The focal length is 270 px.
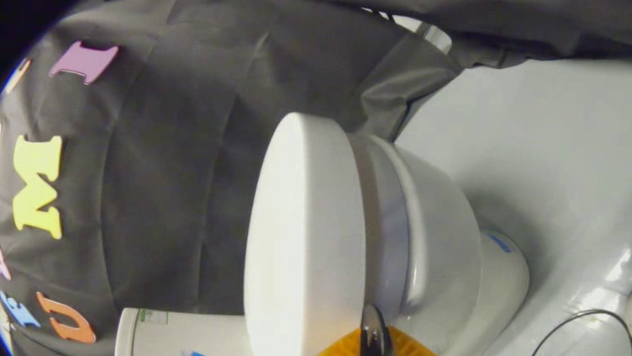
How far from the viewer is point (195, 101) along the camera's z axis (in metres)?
0.800

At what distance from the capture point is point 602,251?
234 mm

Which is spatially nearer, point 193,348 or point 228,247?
point 193,348

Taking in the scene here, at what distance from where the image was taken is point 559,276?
295 millimetres

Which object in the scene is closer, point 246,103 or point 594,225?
point 594,225

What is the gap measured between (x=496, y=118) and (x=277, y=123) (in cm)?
68.3

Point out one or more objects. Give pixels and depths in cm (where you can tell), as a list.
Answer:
- glossy white floor (587,168): 31.6 cm
- seat (387,236)
- bowl (444,253)

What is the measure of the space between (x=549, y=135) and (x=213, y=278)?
4.044 ft

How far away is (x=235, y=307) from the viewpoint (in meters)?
1.051

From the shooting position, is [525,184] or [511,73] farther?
[511,73]

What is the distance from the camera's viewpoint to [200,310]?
0.979m

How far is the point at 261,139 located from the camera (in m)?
0.925

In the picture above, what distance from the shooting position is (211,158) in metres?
0.882

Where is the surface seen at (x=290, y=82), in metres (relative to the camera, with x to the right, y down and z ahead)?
(-0.102, -0.375, 0.876)

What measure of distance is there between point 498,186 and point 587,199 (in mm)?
229

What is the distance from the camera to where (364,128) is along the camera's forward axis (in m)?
1.037

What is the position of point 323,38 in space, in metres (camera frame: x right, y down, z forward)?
(-0.006, -0.561, 0.821)

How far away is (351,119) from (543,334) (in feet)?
3.146
